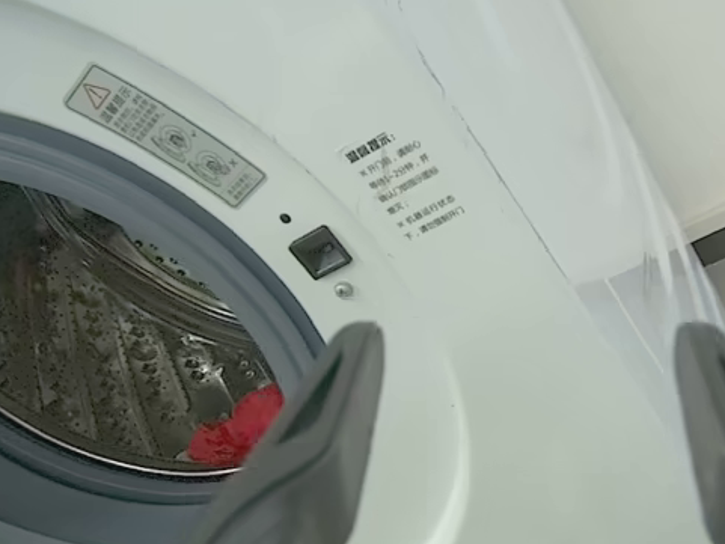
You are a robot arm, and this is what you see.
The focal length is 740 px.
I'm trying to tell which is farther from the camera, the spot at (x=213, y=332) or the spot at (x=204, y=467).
Looks like the spot at (x=213, y=332).

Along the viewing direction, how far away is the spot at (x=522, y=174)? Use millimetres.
Roughly 325 mm from the viewpoint.

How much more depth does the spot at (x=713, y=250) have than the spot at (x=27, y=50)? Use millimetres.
My estimate is 593 mm.

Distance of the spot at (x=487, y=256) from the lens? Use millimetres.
Roughly 319 mm.

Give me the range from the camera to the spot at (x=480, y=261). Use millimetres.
Estimated at 320 mm.

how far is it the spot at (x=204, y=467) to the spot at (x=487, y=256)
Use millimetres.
Close to 393 mm.

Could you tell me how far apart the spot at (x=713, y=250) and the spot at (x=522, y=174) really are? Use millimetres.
My estimate is 724 mm.

